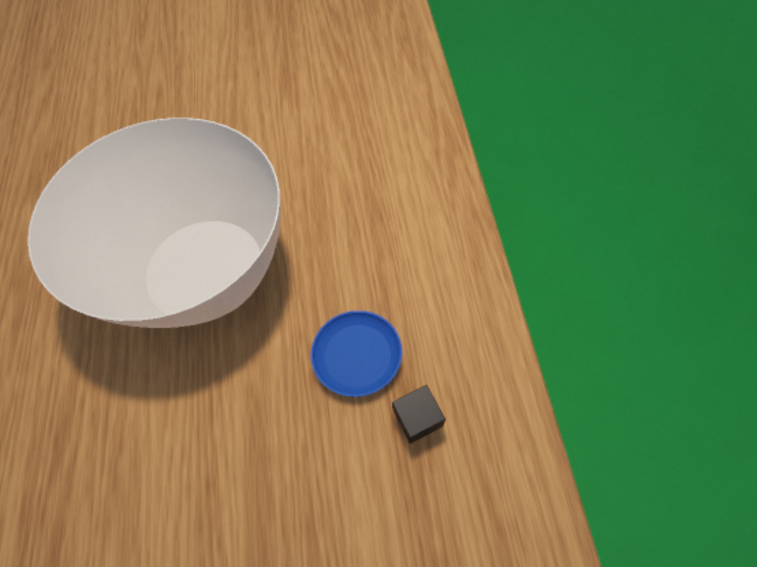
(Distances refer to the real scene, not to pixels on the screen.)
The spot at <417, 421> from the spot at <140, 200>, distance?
approximately 29.5 cm
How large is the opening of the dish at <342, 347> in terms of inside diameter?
approximately 6.8 cm
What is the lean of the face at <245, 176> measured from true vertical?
approximately 23°
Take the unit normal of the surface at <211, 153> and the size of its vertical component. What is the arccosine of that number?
approximately 70°
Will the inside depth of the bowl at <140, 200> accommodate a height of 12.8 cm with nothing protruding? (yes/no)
no
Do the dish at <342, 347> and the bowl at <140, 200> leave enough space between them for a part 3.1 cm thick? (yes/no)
yes
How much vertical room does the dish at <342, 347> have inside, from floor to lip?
approximately 0.8 cm
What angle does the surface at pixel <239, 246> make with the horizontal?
approximately 0°
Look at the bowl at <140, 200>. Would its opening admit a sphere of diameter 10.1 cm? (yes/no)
yes
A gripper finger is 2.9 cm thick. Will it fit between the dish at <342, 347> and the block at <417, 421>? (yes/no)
no
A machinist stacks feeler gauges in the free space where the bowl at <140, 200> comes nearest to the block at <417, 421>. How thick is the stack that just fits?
approximately 13.0 cm
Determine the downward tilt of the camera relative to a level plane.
approximately 61°
